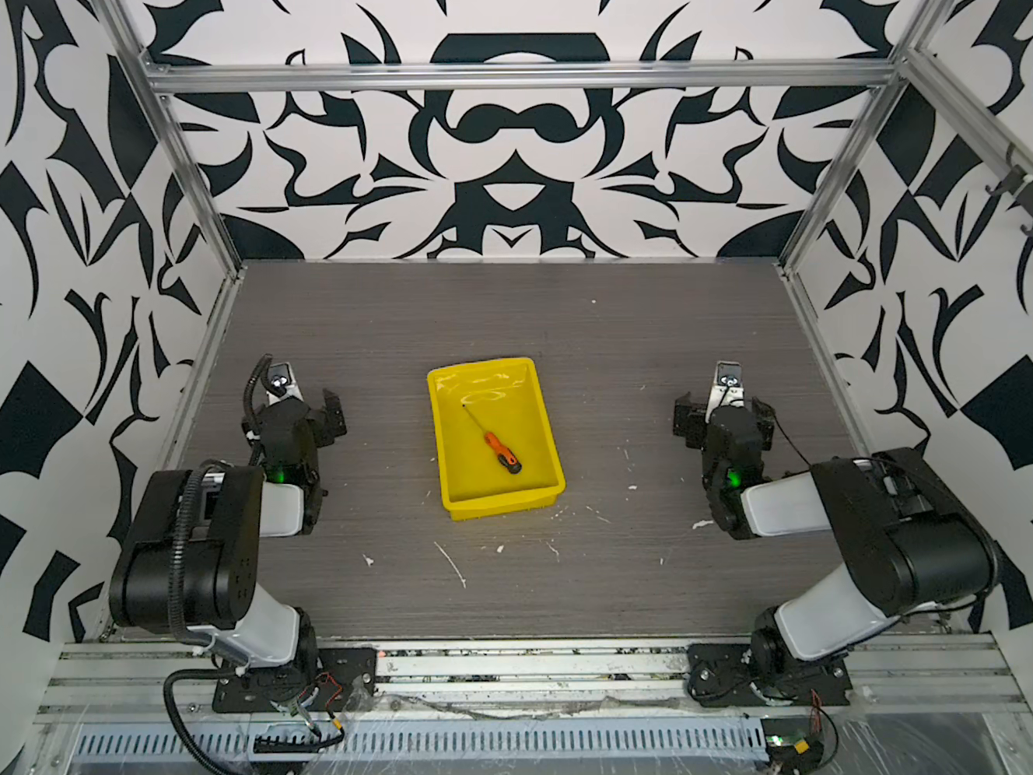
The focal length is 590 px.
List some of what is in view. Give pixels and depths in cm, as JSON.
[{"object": "white slotted cable duct", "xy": [688, 739], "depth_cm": 71.6}, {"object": "aluminium front rail", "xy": [964, 677], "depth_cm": 76.5}, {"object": "green circuit board", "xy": [793, 749], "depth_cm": 71.3}]
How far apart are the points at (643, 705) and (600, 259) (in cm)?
82.3
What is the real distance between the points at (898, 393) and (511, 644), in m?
0.732
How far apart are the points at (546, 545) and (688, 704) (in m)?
0.258
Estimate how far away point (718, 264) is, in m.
1.259
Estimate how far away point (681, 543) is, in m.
0.871
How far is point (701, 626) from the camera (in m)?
0.806
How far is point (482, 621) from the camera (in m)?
0.804
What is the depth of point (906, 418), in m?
0.943
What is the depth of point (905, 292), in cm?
94.5
